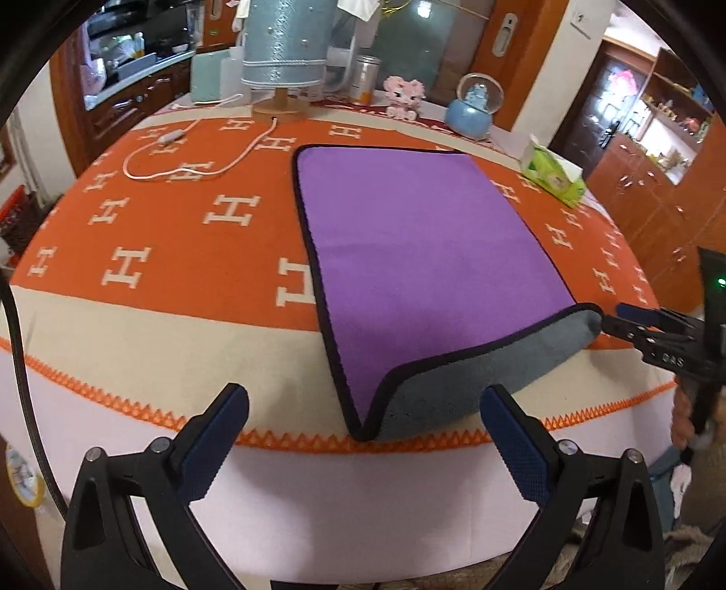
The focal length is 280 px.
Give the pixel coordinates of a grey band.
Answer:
(458,386)

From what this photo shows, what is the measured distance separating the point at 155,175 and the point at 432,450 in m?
0.404

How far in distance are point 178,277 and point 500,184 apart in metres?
0.454

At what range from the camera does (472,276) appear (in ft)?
0.796

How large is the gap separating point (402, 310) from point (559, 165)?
45.5cm

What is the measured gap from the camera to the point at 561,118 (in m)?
0.558

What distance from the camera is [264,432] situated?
0.148 m

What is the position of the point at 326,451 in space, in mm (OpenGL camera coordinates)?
(-20, -86, -150)

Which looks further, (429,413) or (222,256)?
(222,256)

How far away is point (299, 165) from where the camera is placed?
282mm

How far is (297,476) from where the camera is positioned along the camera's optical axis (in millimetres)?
138

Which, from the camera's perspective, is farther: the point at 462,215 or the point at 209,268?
the point at 462,215

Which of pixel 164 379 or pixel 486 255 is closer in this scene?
pixel 164 379

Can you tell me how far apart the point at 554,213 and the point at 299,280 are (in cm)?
44.9

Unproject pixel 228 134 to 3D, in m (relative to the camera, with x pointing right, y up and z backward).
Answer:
(-0.197, 0.256, -0.321)

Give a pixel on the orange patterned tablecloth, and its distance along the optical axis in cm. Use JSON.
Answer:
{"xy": [182, 254], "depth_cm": 20.0}

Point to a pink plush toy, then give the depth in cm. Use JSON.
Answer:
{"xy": [404, 98], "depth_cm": 42.4}

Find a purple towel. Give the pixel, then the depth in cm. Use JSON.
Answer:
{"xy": [422, 254], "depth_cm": 24.3}

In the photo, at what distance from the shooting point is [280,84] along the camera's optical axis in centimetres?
28.8

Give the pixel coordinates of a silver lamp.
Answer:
(284, 46)

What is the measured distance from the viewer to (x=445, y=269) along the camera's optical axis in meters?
0.239

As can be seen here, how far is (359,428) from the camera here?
6.11 inches

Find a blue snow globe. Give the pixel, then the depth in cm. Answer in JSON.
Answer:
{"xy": [474, 107], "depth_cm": 42.2}
